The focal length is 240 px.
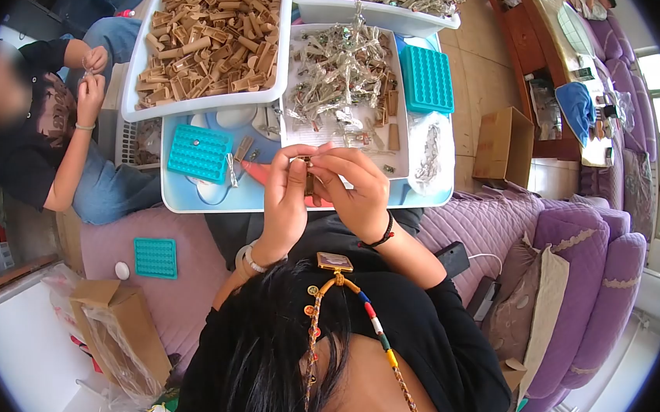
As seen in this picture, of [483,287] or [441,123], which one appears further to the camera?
[483,287]

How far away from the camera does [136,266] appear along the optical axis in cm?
43.9

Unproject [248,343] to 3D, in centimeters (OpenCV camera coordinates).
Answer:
(-6.8, 11.7, 17.0)

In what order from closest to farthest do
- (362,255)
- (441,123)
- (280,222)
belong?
(280,222)
(362,255)
(441,123)

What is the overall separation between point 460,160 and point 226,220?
106.4 cm

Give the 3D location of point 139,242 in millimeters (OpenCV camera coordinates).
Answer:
(-469, 93, 449)

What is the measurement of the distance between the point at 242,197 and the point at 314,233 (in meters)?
0.14

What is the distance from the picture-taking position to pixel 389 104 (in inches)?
15.81

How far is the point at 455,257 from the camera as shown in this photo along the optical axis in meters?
0.51

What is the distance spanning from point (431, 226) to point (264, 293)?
473 millimetres

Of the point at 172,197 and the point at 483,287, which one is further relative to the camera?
the point at 483,287

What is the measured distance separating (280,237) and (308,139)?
0.22 meters

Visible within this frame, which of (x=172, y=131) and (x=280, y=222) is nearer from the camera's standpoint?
(x=280, y=222)

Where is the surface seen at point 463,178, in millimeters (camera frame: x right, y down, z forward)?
(663, -134, 1047)

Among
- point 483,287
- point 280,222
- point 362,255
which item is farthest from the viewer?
point 483,287

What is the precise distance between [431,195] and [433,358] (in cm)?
31.3

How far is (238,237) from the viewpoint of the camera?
0.44 metres

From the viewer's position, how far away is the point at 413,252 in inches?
12.00

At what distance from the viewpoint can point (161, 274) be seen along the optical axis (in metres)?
0.46

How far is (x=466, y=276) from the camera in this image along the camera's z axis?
56.8 cm

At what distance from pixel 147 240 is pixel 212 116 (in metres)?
0.34

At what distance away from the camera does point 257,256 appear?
0.27 meters

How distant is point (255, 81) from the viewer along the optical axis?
294 mm
